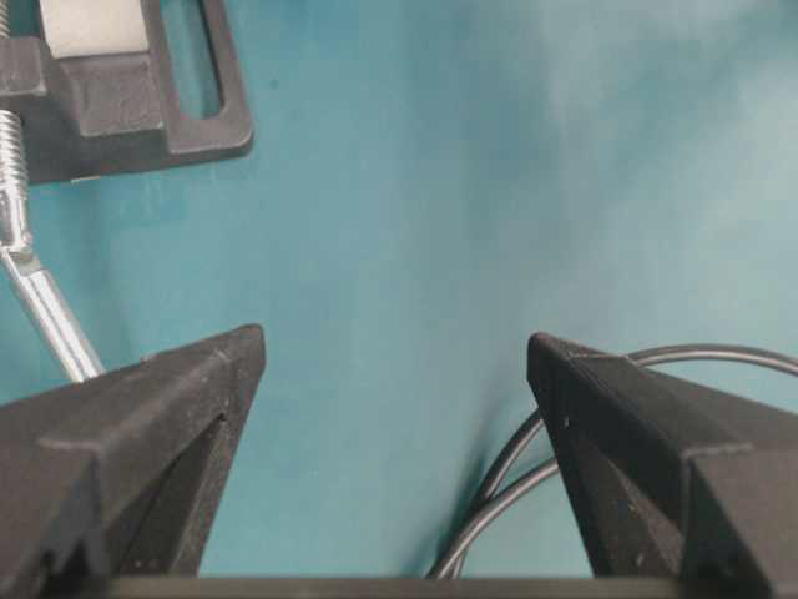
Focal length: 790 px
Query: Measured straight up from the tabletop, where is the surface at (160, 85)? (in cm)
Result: Approx. 2.1 centimeters
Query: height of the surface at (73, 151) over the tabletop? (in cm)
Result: Approx. 1.8 centimeters
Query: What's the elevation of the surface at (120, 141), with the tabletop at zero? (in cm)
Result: Approx. 2.0 centimeters
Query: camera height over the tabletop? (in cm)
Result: Approx. 27.6 centimeters
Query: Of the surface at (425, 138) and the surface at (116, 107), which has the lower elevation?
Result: The surface at (425, 138)
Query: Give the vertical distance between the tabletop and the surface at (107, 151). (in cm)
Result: Approx. 1.6 centimeters
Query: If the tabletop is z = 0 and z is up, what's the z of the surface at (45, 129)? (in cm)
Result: Approx. 3.2 centimeters
